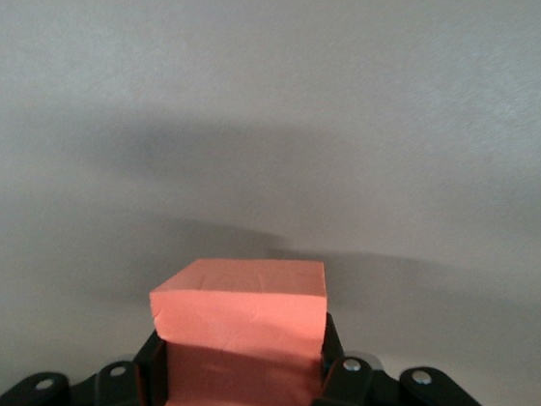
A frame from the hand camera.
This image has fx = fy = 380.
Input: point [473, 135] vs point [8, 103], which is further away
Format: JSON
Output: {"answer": "point [8, 103]"}
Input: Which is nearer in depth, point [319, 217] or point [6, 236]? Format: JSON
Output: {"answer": "point [319, 217]"}
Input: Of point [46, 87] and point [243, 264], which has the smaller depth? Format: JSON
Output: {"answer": "point [243, 264]"}
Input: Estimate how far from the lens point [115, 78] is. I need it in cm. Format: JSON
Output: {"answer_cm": 23.3}
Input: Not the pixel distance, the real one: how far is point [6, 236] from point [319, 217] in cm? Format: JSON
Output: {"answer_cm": 23.2}
